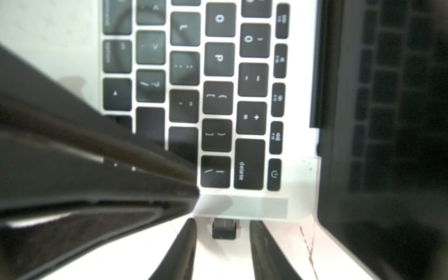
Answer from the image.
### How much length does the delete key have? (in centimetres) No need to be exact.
3 cm.

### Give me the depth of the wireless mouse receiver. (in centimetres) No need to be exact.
9 cm.

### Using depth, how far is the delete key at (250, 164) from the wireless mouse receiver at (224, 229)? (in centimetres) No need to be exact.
4 cm.

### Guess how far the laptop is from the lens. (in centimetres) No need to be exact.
9 cm.

